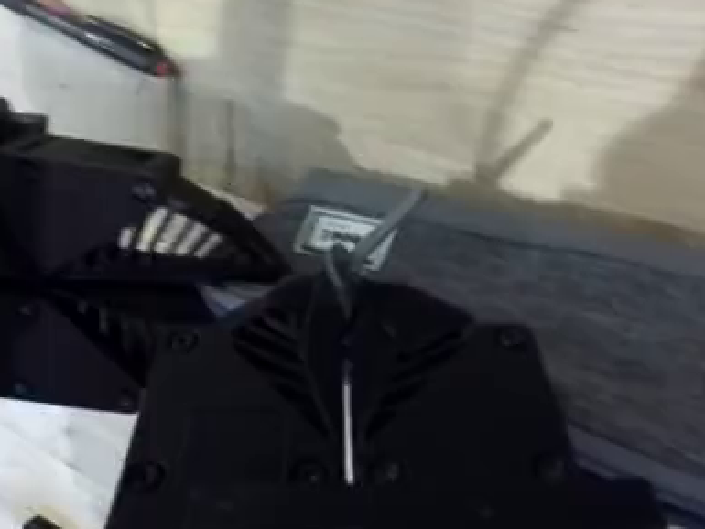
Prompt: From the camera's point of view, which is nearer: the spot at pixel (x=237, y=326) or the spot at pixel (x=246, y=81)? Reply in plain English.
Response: The spot at pixel (x=237, y=326) is the nearer one.

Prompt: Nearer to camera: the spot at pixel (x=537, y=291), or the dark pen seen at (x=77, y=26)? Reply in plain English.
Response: The spot at pixel (x=537, y=291), by the look of it.

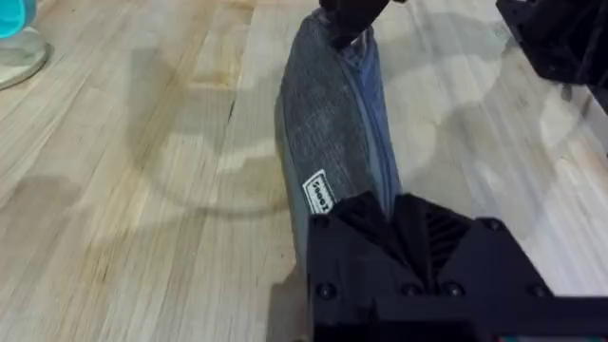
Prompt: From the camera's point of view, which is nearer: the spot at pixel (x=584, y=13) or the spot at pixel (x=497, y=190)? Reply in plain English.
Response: The spot at pixel (x=497, y=190) is the nearer one.

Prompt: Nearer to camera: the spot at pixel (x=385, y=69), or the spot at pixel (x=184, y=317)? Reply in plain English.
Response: The spot at pixel (x=184, y=317), by the look of it.

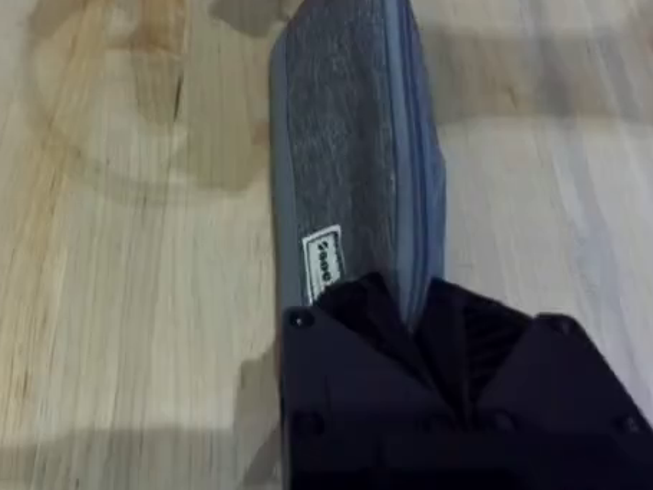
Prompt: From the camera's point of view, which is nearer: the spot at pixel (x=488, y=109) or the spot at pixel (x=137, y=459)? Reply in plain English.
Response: The spot at pixel (x=137, y=459) is the nearer one.

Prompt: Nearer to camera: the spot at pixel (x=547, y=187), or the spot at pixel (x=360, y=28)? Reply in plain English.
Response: The spot at pixel (x=360, y=28), by the look of it.

